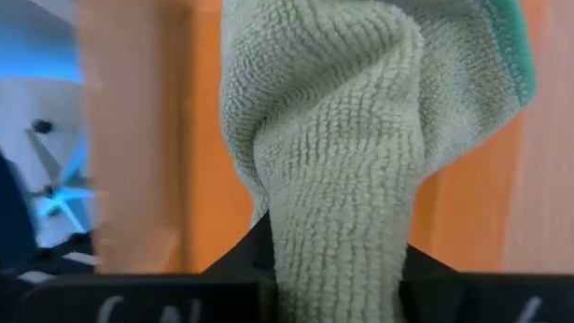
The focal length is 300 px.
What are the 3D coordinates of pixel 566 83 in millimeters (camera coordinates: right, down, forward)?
(138, -39, 148)

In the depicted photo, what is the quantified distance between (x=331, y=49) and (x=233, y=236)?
0.160 m

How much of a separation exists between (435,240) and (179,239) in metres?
0.169

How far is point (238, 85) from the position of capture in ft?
0.302

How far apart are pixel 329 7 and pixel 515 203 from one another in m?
0.153

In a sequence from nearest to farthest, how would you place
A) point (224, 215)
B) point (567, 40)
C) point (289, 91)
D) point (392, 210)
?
point (392, 210), point (289, 91), point (567, 40), point (224, 215)

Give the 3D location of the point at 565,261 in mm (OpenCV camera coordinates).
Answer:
(147, 53, 158)

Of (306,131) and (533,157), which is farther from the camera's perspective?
(533,157)

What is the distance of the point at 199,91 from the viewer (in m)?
0.201

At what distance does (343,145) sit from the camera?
0.231 ft

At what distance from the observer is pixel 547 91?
151 mm

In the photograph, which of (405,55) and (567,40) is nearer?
(405,55)

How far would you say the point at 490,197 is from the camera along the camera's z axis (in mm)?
164

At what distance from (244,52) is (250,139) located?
30 mm

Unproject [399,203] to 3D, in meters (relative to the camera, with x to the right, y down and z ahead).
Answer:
(0.024, 0.009, 0.065)

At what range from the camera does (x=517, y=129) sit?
0.156m

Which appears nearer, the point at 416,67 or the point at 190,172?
the point at 416,67

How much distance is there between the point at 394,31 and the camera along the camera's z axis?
75 mm

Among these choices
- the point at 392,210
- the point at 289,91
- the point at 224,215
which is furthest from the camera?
the point at 224,215

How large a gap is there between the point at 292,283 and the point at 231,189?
147mm

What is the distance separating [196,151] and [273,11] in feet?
0.472

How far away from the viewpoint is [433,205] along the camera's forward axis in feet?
0.563

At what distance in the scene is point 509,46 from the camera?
0.108 meters
